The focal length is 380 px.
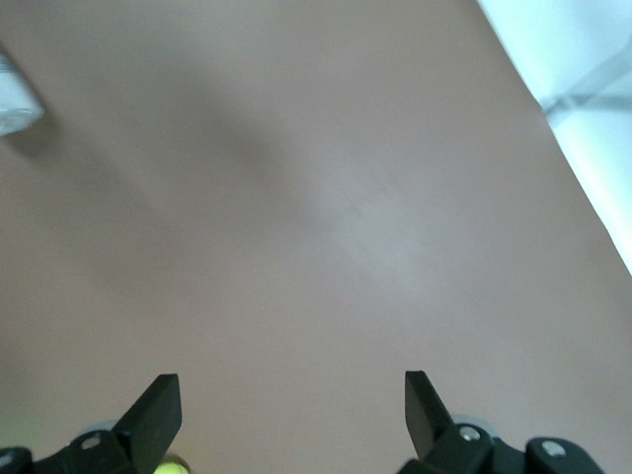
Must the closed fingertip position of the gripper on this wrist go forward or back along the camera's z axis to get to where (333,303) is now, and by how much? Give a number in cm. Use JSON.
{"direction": "forward", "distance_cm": 39.4}

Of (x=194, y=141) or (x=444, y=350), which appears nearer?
(x=194, y=141)

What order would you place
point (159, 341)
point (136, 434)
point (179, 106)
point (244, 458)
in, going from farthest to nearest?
point (244, 458), point (159, 341), point (179, 106), point (136, 434)

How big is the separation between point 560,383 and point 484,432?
24.07 inches

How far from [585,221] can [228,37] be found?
1.820 feet

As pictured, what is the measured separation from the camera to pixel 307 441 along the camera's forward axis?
59.6 cm

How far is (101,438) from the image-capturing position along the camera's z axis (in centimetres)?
10.5

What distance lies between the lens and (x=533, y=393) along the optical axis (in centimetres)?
59.1

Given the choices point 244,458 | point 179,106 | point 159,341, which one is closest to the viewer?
point 179,106

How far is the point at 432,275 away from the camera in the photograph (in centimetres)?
55.3

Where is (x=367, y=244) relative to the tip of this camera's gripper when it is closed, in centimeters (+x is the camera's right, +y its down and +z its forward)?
(8.1, -5.1, 37.9)

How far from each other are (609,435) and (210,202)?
719mm

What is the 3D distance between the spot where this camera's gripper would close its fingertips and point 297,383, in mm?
445

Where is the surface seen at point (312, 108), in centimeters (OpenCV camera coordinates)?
(-0.8, -17.4, 50.8)

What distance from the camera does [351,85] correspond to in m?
0.504

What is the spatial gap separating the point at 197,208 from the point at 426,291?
1.135 ft

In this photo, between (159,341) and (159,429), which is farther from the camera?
(159,341)

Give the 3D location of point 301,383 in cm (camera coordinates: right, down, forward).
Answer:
(-2.5, 22.0, 57.9)

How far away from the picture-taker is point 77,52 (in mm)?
487

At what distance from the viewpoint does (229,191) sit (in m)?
0.525

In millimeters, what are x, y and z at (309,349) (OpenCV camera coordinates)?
(-13, 165, 569)

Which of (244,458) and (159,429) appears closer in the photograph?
(159,429)

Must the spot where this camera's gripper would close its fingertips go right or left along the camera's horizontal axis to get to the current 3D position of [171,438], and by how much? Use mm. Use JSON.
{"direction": "left", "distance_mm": 43}

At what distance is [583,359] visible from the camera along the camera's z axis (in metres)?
0.583

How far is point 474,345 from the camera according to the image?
0.574 metres

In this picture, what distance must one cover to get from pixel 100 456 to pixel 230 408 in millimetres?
533

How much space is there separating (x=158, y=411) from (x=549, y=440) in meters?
0.118
